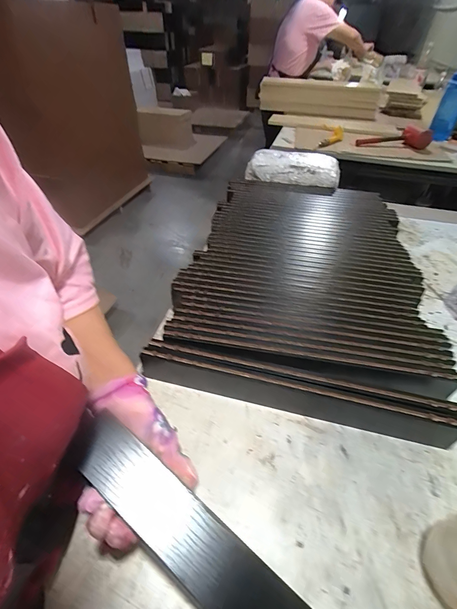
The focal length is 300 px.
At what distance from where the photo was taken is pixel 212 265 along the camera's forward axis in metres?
0.55

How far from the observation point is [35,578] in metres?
0.23

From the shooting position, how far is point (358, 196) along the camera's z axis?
2.540 ft

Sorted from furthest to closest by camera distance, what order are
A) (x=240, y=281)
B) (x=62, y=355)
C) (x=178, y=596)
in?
(x=240, y=281) > (x=178, y=596) > (x=62, y=355)

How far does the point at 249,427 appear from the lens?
0.38 m

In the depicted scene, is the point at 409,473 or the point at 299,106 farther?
the point at 299,106

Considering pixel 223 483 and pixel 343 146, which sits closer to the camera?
pixel 223 483

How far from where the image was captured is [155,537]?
244mm

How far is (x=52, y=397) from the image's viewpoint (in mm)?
196

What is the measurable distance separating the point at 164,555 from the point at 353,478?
21.9 cm

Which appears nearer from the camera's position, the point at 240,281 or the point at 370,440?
the point at 370,440

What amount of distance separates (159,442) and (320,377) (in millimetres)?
206

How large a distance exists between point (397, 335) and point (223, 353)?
253mm

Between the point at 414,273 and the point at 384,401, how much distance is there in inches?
11.83

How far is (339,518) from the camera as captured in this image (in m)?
0.31

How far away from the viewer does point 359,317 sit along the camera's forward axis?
455 millimetres

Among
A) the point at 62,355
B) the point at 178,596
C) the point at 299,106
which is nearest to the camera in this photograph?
the point at 62,355

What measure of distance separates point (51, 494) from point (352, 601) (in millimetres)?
279

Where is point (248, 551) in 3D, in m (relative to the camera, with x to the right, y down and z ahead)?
(0.017, 0.206, 0.251)

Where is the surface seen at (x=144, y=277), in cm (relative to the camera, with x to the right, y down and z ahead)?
(-65.4, -21.1, 233.5)

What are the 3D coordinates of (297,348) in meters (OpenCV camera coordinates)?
(0.094, 0.061, 0.409)

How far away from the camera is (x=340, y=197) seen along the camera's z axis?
79.1 centimetres

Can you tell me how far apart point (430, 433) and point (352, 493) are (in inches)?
4.69
